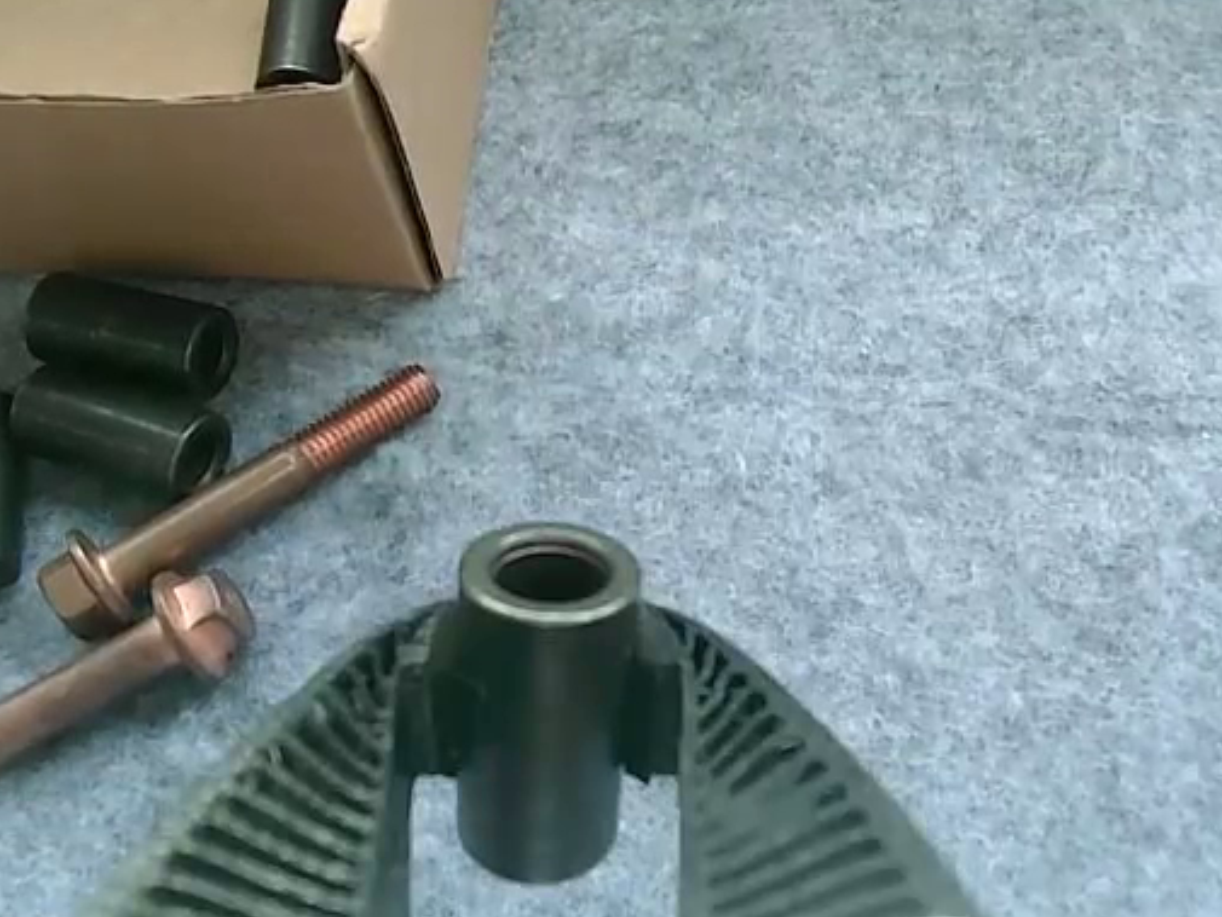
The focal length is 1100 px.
Question: Find the true width of the loose sleeves.
Answer: 1.6cm.

Question: Kindly provide the distance between the loose sleeves at [134, 332] and the black sleeve at [540, 690].
Answer: 13.2cm.

Question: Which of the two, the black sleeve or the loose sleeves, is further from the camera?
Answer: The loose sleeves.

